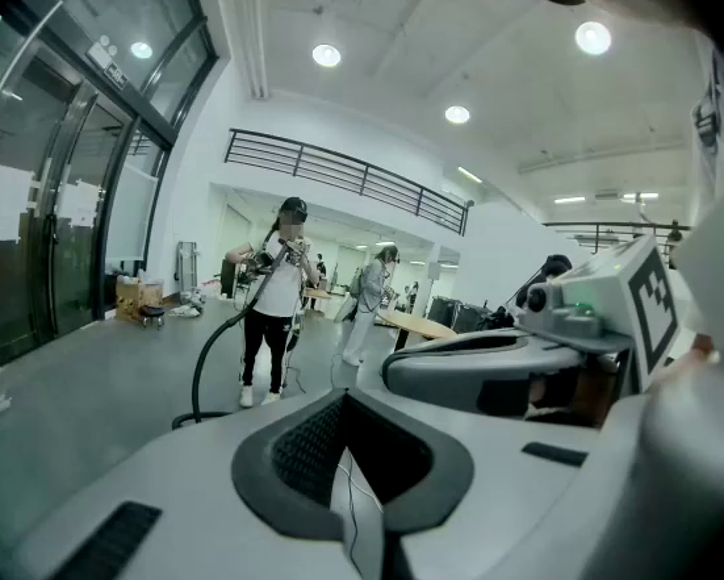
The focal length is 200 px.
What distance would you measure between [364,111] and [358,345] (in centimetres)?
506.5

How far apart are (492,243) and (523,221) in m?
0.927

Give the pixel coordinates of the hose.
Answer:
(196,386)

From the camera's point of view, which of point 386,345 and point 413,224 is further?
point 413,224

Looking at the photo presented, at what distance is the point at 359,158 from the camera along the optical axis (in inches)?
163.61

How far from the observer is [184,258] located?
2.624 metres

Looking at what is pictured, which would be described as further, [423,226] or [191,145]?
[423,226]

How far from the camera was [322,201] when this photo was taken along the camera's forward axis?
153.84 inches

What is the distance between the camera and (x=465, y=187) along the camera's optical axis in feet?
19.363

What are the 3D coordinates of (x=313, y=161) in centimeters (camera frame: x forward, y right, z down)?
(378.7, -100.4, -279.8)

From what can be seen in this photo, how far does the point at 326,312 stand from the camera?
5.045 metres

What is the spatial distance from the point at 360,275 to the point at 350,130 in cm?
387.7

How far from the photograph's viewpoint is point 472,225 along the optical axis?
5101 mm

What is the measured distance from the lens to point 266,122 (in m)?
3.246

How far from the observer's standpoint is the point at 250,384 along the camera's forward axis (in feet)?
4.317

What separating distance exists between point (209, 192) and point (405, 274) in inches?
241.12

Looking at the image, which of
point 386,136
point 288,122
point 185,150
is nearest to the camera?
point 185,150

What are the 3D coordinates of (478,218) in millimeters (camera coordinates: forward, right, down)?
(4948, 3224, -1945)
